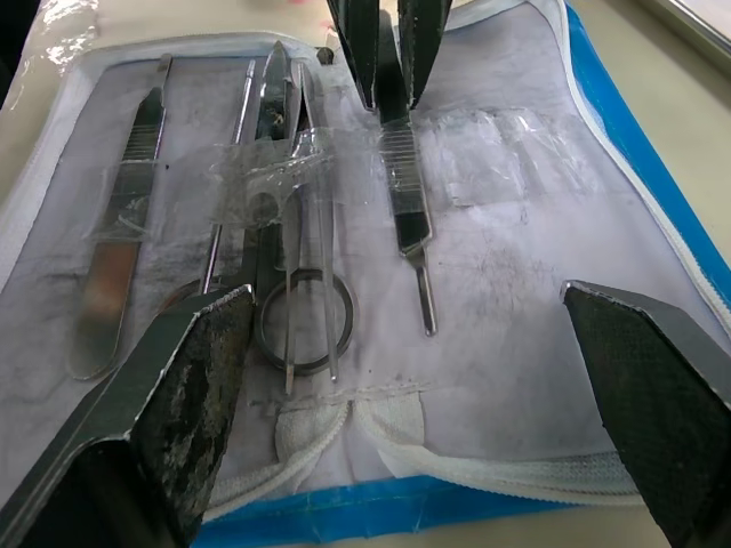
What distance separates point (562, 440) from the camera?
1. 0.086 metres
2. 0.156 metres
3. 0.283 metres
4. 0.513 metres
1
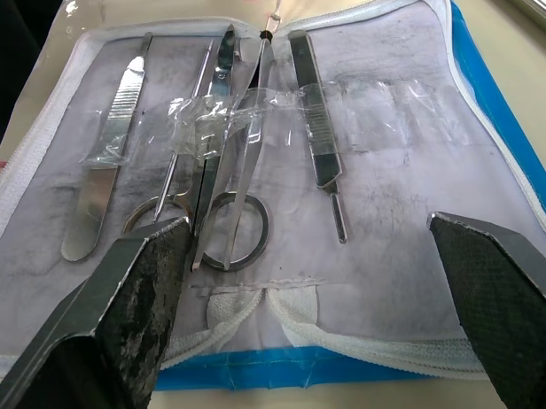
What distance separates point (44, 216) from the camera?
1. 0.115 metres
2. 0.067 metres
1
